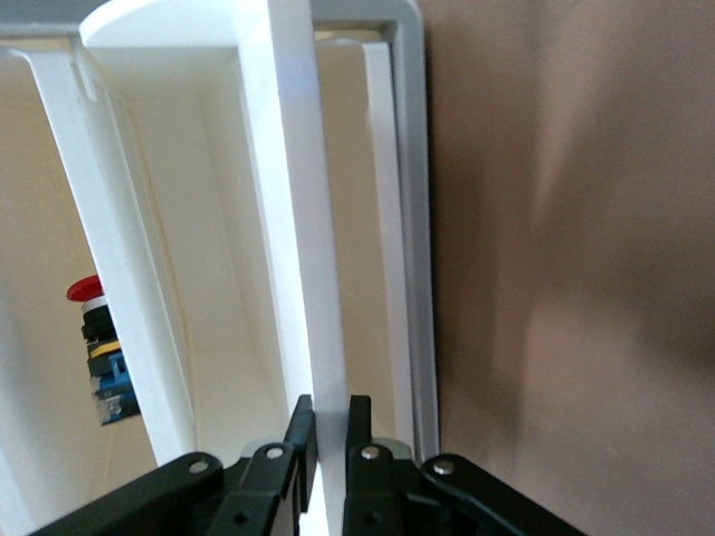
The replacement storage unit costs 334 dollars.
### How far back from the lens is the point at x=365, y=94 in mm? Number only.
211

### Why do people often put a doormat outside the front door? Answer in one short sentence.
It lets people wipe dirt off their shoes before going inside.

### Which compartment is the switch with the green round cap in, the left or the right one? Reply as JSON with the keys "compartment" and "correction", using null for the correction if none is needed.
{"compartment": "left", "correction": "The round cap is red, not green."}

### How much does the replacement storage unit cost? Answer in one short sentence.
The replacement storage unit costs 334 dollars.

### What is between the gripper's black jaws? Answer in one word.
Panel

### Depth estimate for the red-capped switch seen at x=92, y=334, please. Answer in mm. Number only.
220

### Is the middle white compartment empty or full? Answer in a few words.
It looks empty

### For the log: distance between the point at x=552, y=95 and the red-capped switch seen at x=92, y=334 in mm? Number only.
234

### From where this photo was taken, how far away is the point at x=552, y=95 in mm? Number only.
145

